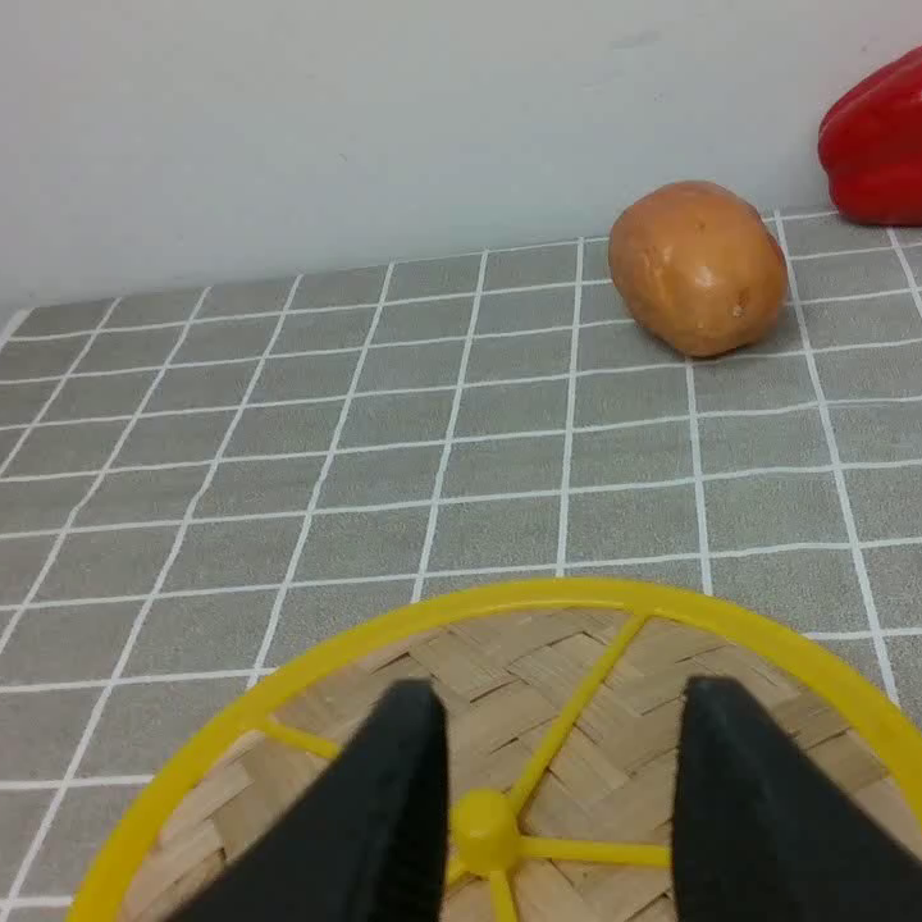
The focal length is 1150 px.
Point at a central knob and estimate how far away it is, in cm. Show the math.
Position in the image: (483, 815)
Edge pixels: (475, 791), (495, 870)
Size in the image = √((495 - 475)² + (870 - 791)²) = 81 px
True size ≈ 1.7 cm
Distance from the camera = focal length · true size / size in the image = 1150 · 1.7 / 81 = 24.1 cm
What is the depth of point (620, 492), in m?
0.398
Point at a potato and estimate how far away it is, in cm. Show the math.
Position in the image: (699, 266)
Edge pixels: (651, 192), (743, 344)
Size in the image = √((743 - 651)² + (344 - 192)²) = 178 px
True size ≈ 7.2 cm
Distance from the camera = focal length · true size / size in the image = 1150 · 7.2 / 178 = 46.5 cm
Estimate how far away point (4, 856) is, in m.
0.314
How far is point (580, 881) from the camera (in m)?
0.251
